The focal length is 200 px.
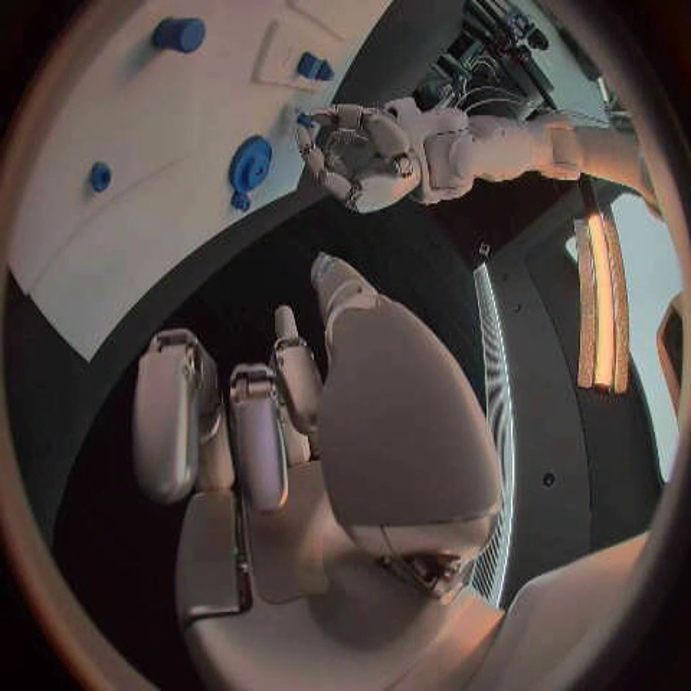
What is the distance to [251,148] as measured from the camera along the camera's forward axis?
0.515ft

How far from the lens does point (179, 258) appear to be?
0.17 metres

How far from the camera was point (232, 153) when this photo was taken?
0.485 feet

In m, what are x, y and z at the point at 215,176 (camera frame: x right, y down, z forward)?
(-0.132, -0.143, 0.150)

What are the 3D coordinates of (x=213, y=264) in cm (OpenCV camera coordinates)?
(-20.6, -10.5, 26.6)

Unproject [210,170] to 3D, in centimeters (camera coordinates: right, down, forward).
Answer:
(-13.1, -14.1, 13.9)

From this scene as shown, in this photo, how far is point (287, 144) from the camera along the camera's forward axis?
0.696 ft

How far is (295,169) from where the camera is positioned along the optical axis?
0.914ft

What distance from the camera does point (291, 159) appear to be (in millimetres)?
246

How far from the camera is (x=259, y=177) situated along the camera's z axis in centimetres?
19.2

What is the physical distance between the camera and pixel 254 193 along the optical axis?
0.23 metres

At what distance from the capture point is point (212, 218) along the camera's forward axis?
0.615 ft
